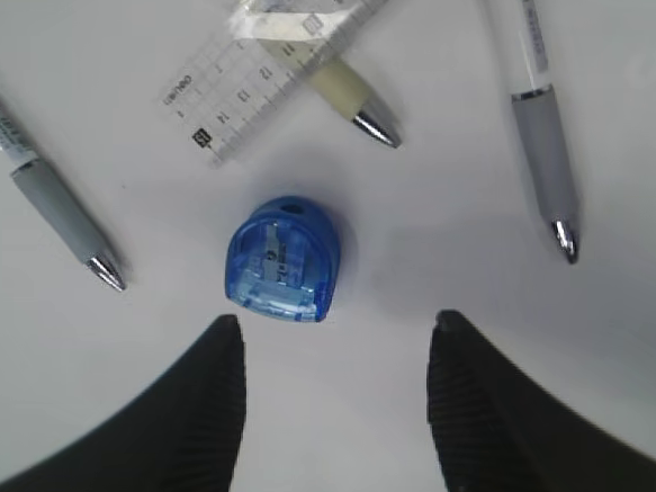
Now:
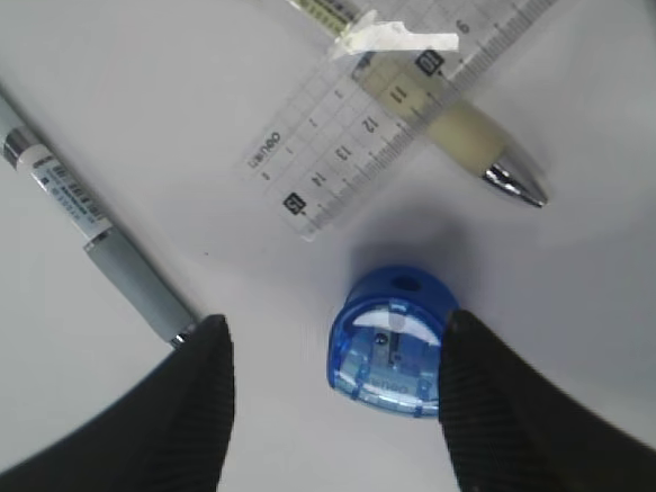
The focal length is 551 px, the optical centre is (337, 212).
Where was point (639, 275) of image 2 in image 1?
[470, 206]
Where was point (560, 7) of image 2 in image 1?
out of view
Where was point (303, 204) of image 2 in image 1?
[209, 138]
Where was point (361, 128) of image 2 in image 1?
[258, 76]
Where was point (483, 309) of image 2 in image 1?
[355, 235]
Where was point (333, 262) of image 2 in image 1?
[235, 195]
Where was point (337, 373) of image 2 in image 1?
[233, 286]
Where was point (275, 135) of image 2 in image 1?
[187, 78]
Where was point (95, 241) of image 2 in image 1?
[21, 169]
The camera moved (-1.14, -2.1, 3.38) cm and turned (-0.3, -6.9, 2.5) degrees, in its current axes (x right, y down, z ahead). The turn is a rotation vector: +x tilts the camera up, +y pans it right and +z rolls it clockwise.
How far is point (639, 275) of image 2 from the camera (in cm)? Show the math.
Match in image 1: (470, 206)
Lens distortion: small
With the camera's turn undone = (470, 206) rotated by (0.3, 6.9, -2.5) degrees = (542, 195)
Shift in x = 542 - 639 = -97 px
Pixels from centre = 542 - 337 = 205 px
Depth = (focal length * move right - pixels from centre * move ahead) / shift = (551 * (-1.14) - 205 * 3.38) / (-97) = (-628.14 - 692.9) / (-97) = -1321.04 / (-97) = 13.6 cm
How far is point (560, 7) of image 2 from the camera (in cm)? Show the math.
Match in image 1: out of view, so can't triangulate
Depth by eye: about 12.3 cm
